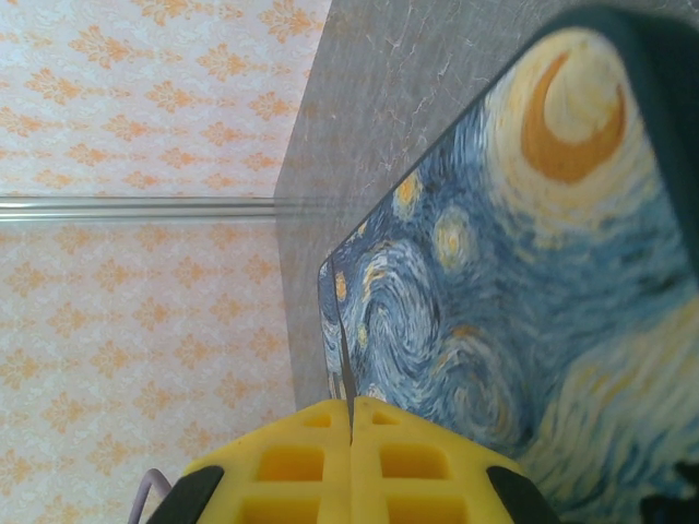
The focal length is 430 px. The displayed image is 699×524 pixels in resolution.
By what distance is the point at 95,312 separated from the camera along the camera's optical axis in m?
0.70

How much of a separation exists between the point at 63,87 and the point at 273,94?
0.24 m

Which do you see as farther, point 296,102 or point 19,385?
point 19,385

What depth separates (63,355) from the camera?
0.67 m

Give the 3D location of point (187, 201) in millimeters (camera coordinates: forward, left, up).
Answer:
(779, 305, 104)

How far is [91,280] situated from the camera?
28.14 inches

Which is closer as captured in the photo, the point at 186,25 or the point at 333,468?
the point at 333,468

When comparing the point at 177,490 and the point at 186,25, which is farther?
the point at 186,25

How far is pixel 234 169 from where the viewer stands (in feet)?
2.35

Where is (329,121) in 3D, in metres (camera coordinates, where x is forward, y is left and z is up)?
(0.437, 0.025, 0.140)

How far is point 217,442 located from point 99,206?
44.8 centimetres

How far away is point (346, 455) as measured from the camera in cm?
6.8

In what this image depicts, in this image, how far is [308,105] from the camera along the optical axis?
51.2 centimetres

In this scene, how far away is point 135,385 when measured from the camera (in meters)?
0.68

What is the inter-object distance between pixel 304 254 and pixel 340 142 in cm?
19.9

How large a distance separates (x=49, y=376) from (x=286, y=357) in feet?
1.21

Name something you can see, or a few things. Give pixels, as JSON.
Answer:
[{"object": "thin pale metal key", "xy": [346, 366]}]

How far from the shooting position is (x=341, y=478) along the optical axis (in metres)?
0.06
